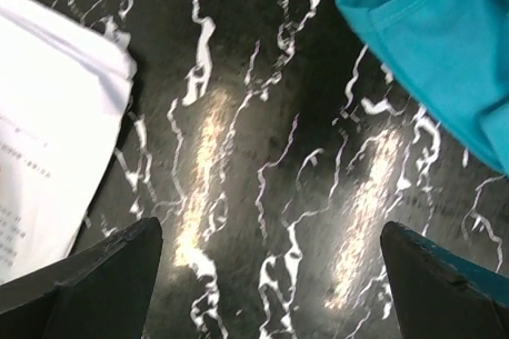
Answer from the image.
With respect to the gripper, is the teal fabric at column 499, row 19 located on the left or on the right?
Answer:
right
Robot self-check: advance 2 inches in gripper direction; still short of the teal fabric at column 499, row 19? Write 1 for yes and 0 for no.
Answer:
1
